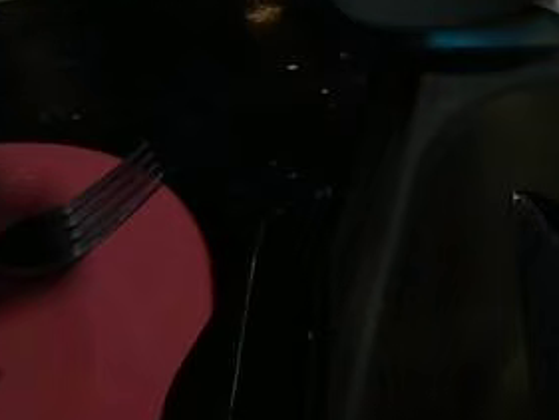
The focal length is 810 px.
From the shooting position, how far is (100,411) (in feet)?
0.70

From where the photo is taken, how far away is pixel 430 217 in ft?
1.08

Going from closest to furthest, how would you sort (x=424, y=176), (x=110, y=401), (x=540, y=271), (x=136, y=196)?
(x=540, y=271)
(x=110, y=401)
(x=136, y=196)
(x=424, y=176)

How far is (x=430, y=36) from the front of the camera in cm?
35.9

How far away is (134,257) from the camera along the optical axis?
24.9 centimetres

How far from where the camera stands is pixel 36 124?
1.170ft

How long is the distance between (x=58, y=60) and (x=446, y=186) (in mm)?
202

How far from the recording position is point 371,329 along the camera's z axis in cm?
26.6

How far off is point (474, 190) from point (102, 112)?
0.17 meters

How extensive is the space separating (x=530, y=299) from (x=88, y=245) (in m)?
0.19

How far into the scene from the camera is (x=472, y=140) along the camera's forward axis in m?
0.35

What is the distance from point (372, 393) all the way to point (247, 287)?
0.18m

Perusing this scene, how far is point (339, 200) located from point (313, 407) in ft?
0.67

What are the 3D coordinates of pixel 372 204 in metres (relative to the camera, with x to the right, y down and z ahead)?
(0.034, -0.002, 0.295)

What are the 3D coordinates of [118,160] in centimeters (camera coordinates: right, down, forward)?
(-5.6, -1.8, 28.7)

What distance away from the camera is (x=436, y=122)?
34.4 centimetres

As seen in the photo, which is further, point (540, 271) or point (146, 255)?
point (146, 255)

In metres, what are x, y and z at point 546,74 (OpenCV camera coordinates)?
(0.120, -0.060, 0.350)

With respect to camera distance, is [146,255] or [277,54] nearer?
[146,255]

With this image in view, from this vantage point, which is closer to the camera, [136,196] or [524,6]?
[136,196]

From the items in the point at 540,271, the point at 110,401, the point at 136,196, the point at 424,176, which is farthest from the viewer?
the point at 424,176

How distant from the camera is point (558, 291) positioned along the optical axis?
0.09 metres

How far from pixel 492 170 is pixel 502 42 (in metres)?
0.06
